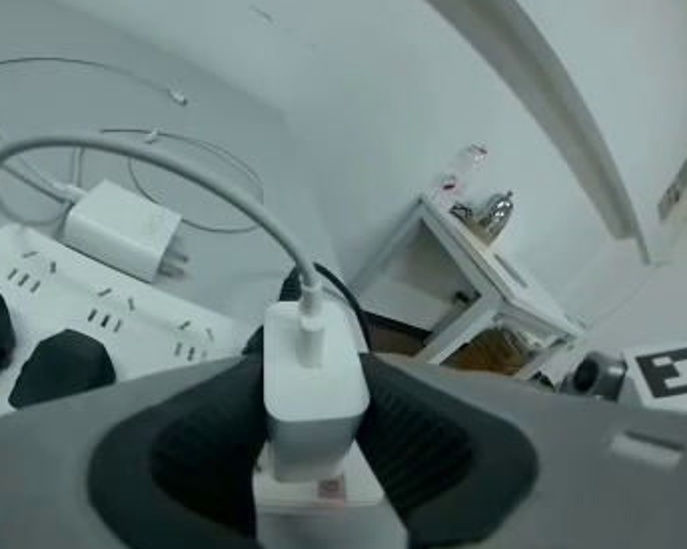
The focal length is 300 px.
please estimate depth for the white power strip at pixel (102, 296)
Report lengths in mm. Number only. 118
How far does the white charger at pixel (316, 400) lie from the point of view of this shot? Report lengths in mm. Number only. 96
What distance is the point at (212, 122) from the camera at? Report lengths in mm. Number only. 435
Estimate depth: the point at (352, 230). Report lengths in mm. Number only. 1260
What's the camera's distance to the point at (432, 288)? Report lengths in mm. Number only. 1637
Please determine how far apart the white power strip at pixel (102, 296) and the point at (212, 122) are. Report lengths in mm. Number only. 428
